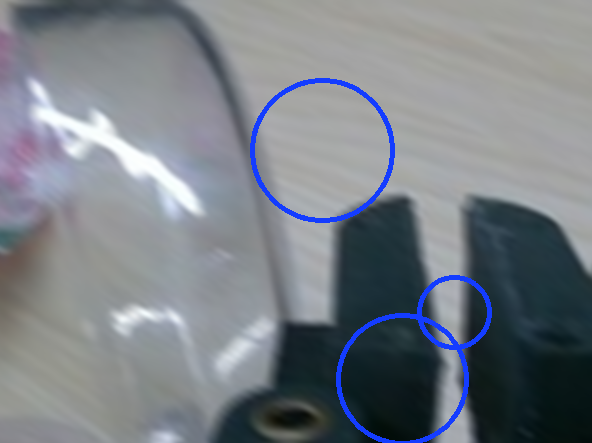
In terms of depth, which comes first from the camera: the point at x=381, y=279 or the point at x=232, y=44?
point at x=381, y=279
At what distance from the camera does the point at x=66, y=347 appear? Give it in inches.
12.5
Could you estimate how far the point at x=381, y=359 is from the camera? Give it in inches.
3.0
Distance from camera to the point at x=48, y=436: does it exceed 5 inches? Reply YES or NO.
YES.
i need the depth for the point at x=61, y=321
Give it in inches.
12.9
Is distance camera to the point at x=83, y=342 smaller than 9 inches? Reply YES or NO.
NO.
